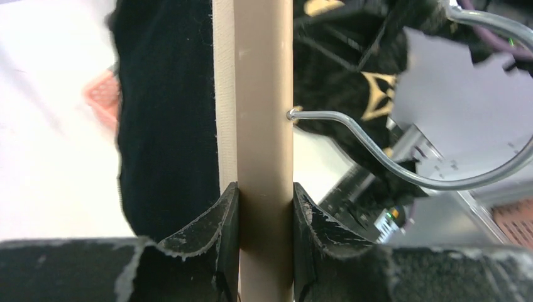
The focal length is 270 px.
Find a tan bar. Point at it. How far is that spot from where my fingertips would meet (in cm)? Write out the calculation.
Where the fingertips would meet: at (267, 186), depth: about 14.9 cm
Tan bar: at (263, 16), depth: about 10.7 cm
Forward = object depth - fingertip depth = 10.7 - 14.9 = -4.2 cm
Right of the fingertips: about -0.1 cm
Down from the fingertips: about -7.2 cm
Straight-line distance = sqrt(forward^2 + right^2 + down^2) = sqrt((-4.2)^2 + (-0.1)^2 + (-7.2)^2) = 8.3 cm
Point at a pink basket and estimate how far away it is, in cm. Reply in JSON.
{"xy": [102, 89], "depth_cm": 46.5}
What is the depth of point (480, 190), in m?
0.82
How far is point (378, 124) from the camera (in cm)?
59.5
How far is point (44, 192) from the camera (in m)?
0.43
